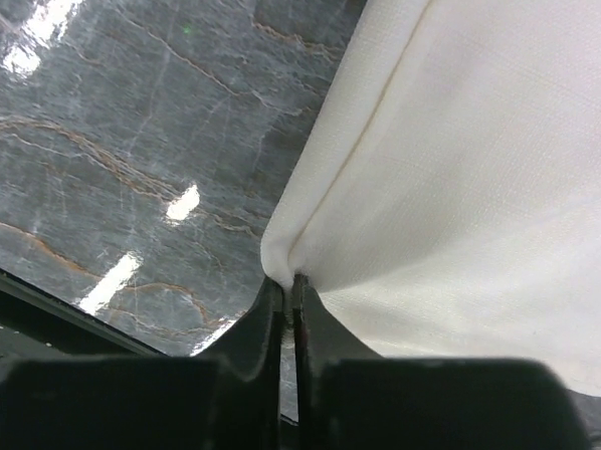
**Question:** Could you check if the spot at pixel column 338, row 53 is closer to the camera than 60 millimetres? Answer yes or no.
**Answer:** No

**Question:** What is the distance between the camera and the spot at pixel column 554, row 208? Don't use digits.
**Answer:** One hundred forty-four millimetres

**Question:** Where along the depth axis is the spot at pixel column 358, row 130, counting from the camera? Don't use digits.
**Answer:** One hundred twenty-one millimetres

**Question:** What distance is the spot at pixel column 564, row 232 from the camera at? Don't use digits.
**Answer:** One hundred fifty-one millimetres

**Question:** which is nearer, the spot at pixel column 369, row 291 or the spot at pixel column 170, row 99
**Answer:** The spot at pixel column 170, row 99

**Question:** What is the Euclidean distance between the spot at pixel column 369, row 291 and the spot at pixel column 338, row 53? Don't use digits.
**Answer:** Eighty-eight millimetres

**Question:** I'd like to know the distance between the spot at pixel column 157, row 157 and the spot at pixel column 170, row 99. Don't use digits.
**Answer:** Nineteen millimetres

